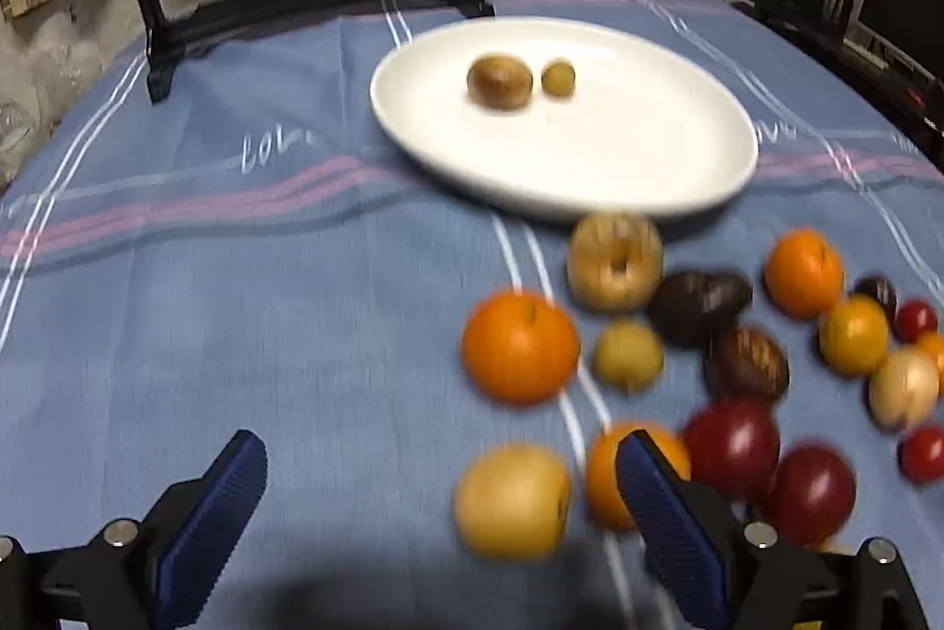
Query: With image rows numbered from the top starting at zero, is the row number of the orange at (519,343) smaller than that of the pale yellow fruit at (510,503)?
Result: yes
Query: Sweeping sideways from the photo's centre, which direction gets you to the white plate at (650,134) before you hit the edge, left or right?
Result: right
